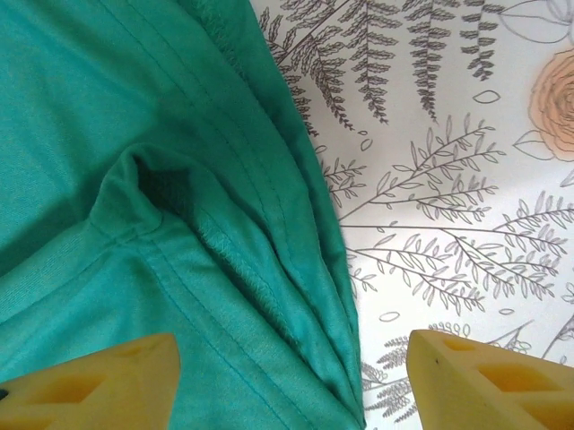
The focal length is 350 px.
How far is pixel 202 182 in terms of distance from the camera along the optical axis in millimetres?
123

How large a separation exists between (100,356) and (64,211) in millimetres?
74

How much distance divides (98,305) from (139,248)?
0.028 meters

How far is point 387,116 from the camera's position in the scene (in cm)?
12.6

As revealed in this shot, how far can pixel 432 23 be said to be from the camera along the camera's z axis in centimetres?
12.1

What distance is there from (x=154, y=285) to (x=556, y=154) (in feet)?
0.514

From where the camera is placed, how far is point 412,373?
3.63 inches

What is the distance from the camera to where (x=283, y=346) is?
0.133 metres

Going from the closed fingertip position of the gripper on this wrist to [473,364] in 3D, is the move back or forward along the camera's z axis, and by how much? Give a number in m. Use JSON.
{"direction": "back", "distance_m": 0.023}

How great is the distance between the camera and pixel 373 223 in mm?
133

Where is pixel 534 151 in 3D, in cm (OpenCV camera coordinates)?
(9.1, -2.3, 12.9)

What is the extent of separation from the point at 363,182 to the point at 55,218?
115 millimetres

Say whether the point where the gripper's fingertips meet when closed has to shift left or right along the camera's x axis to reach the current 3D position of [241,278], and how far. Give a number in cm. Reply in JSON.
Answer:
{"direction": "left", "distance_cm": 1.9}

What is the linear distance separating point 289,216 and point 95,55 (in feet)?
0.284

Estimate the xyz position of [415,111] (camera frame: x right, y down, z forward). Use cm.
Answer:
(4.6, -3.7, 12.6)

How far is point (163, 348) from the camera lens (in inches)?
3.28

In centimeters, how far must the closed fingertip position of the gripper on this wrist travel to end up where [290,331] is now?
4.3

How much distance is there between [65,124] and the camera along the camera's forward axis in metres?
0.124

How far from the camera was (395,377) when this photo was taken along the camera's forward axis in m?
0.143

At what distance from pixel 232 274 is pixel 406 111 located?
0.088 m

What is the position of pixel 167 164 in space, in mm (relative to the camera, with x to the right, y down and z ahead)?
(-41, -17, 118)

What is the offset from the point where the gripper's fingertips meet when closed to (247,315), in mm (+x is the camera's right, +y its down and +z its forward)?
(-17, 2, 38)
